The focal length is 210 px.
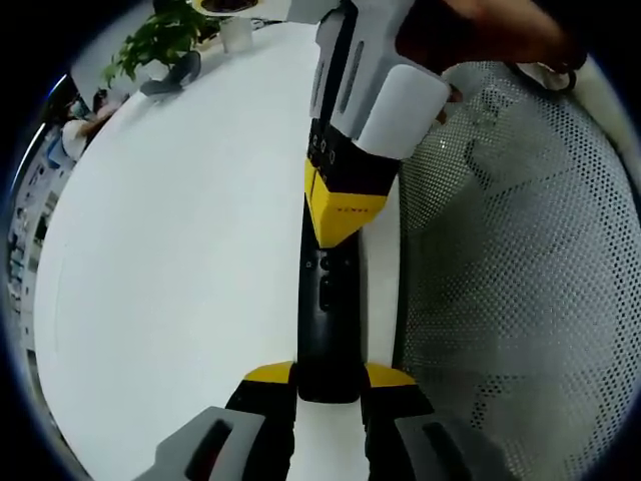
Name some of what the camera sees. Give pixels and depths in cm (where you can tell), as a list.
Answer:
- round white table (180,261): 14.8 cm
- perforated mesh chair (521,301)
- slim black remote control (327,322): 12.2 cm

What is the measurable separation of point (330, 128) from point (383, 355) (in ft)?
0.433

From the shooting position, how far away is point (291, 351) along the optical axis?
0.128 metres

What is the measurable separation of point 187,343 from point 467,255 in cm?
21.5

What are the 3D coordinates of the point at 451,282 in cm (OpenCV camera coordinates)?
(8.3, 1.7, 13.0)

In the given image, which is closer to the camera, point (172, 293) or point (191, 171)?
point (172, 293)

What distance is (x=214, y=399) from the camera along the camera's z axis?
0.114m

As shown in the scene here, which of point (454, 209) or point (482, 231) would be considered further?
point (454, 209)

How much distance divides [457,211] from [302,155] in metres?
0.141

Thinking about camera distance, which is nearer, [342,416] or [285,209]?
[342,416]

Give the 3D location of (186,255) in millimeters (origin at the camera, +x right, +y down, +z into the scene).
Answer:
(-122, -2, 149)

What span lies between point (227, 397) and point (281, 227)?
13.5 centimetres

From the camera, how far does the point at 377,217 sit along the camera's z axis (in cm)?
15.6

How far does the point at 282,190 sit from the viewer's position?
0.166 m

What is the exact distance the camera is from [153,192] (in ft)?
0.570

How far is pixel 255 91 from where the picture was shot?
0.759 ft

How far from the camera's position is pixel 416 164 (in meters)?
0.171

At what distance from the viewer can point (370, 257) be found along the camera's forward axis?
147mm
